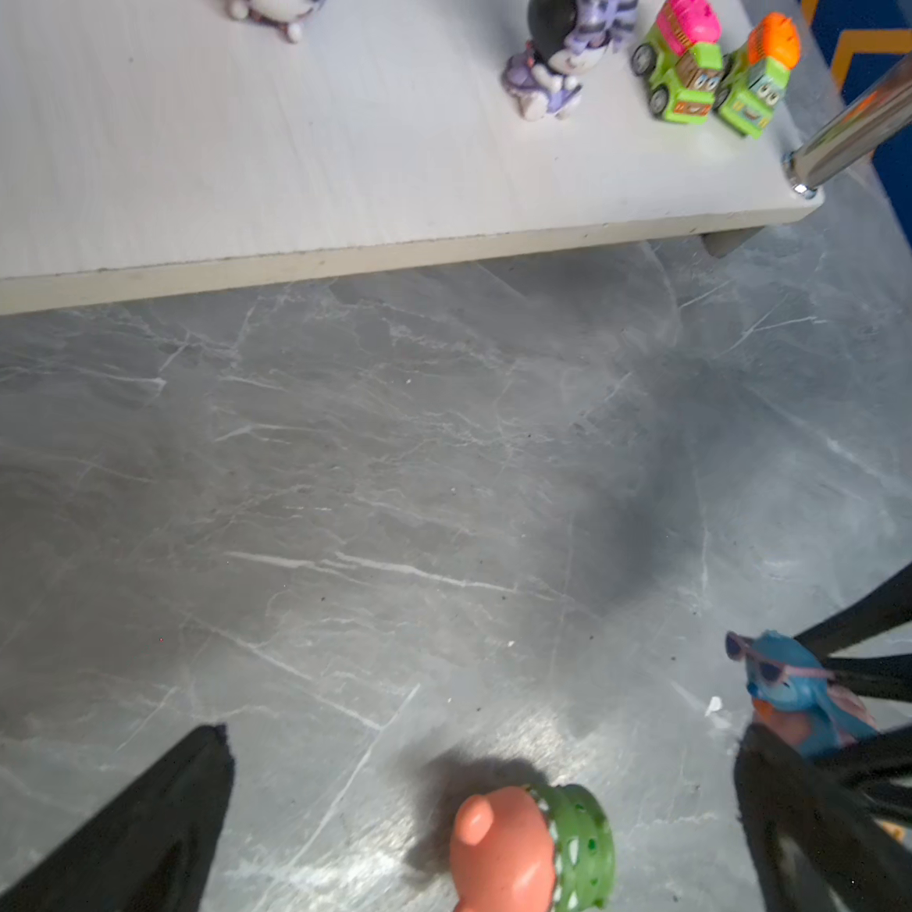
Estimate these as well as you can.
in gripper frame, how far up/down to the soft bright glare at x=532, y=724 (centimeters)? It's 11.7 centimeters down in the gripper's frame.
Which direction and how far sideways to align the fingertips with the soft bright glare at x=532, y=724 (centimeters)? Approximately 2.4 centimeters to the right.
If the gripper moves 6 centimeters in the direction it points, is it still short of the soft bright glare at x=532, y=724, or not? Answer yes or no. Yes
